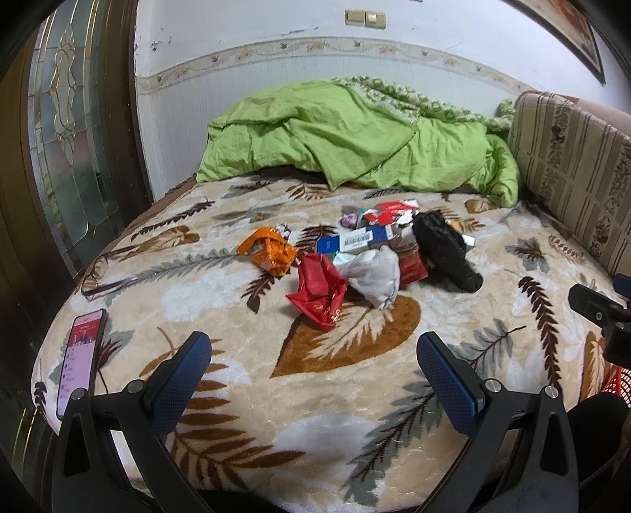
| estimated depth of the spot at column 344, row 71 | 75.0 centimeters. |
| nearest to cam (the spot at column 489, row 274|the spot at column 283, row 165) | The spot at column 489, row 274. |
| farther from lens, the spot at column 228, row 227 or the spot at column 219, row 296 | The spot at column 228, row 227. |
| straight-line distance the spot at column 219, row 296 to the spot at column 489, row 274 | 39.6 centimeters. |
| lens-to-spot at column 254, row 105 distance | 66.2 centimeters. |
| camera range to the spot at column 400, row 455 | 13.2 centimeters. |
